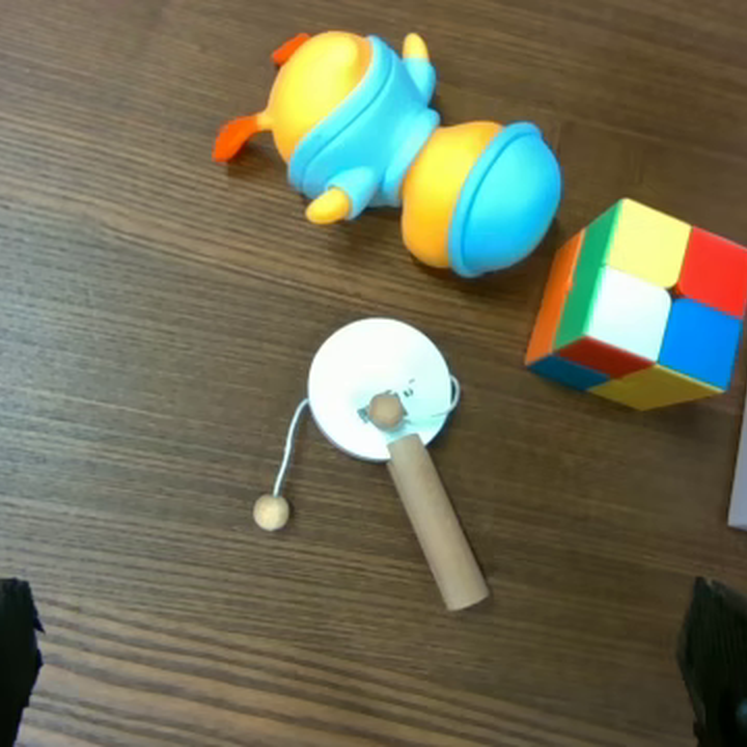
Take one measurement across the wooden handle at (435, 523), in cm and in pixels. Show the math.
Actual size ~ 5.8 cm
Edge pixels: (399, 438), (470, 604)
Size in pixels = sqrt((470 - 399)**2 + (604 - 438)**2) = 181 px
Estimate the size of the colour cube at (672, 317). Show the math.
Actual size ~ 6.5 cm
Edge pixels: (551, 277), (738, 339)
Size in pixels = sqrt((738 - 551)**2 + (339 - 277)**2) = 197 px
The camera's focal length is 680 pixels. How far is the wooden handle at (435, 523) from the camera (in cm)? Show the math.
Depth = focal length * actual size / size in pixels = 680 * 5.8 / 181 = 21.8 cm
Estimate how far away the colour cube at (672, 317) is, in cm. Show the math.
Depth = focal length * actual size / size in pixels = 680 * 6.5 / 197 = 22.4 cm
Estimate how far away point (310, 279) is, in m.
0.248
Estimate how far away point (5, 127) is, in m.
0.243
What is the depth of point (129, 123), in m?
0.250
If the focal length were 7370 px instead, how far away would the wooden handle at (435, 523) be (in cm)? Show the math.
Depth = focal length * actual size / size in pixels = 7370 * 5.8 / 181 = 236.2 cm
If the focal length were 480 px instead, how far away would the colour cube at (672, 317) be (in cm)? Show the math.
Depth = focal length * actual size / size in pixels = 480 * 6.5 / 197 = 15.8 cm
